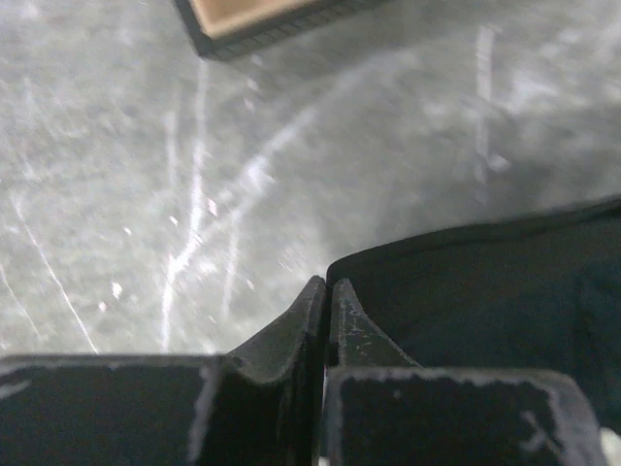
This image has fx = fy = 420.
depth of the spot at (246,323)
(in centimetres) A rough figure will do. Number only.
23
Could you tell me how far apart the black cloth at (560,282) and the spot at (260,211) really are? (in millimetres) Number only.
166
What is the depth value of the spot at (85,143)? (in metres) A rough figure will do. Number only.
0.20
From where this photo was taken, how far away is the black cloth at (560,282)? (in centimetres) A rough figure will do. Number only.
22
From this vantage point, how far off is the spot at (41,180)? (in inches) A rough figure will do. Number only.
8
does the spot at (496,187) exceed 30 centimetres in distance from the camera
no
